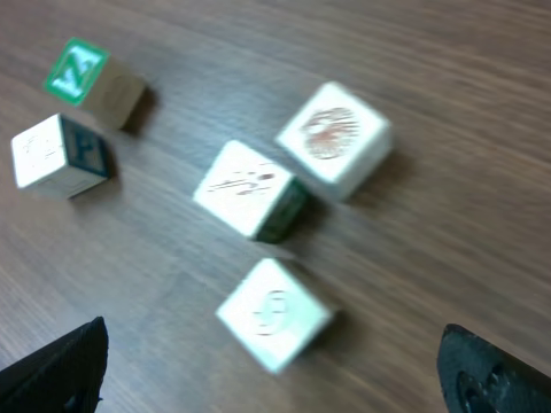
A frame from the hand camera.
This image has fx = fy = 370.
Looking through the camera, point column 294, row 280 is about 5.2 in away.
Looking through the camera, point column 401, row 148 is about 6.3 in away.
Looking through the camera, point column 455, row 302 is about 5.6 in away.
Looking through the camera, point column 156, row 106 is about 8.0 in away.
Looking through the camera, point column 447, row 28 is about 6.4 in away.
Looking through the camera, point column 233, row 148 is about 5.9 in away.
